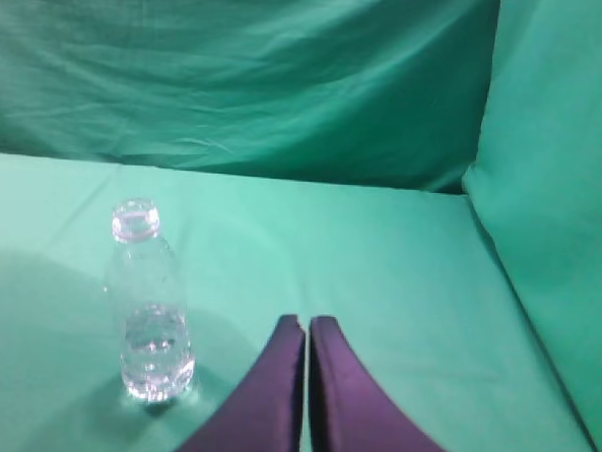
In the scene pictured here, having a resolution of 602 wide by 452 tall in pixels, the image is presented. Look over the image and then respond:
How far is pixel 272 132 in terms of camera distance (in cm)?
73.3

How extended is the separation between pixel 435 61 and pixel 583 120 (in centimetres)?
27.0

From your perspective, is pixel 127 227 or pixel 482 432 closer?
pixel 127 227

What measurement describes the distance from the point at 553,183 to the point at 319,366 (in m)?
0.44

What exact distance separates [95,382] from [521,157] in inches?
18.49

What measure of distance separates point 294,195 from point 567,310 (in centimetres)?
38.0

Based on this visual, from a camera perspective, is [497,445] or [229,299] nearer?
[497,445]

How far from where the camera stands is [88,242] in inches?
23.68

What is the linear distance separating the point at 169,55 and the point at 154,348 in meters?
0.46

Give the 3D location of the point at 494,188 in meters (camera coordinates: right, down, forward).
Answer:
(0.238, -0.046, 0.609)

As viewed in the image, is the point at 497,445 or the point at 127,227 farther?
the point at 497,445

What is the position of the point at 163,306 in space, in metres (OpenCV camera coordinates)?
(-0.101, 0.059, 0.373)

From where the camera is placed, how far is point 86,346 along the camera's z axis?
46.9cm

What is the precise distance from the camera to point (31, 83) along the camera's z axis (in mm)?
743

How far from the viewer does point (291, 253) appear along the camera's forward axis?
1.946ft

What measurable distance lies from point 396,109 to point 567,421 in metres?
0.43

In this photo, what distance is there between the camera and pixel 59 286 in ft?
1.75

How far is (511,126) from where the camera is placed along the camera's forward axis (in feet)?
1.84

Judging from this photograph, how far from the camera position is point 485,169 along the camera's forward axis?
65.2cm

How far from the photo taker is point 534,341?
19.05 inches

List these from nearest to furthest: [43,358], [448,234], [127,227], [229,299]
[127,227]
[43,358]
[229,299]
[448,234]

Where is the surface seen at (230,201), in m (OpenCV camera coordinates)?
(-0.097, -0.034, 0.690)

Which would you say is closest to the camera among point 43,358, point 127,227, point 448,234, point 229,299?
point 127,227
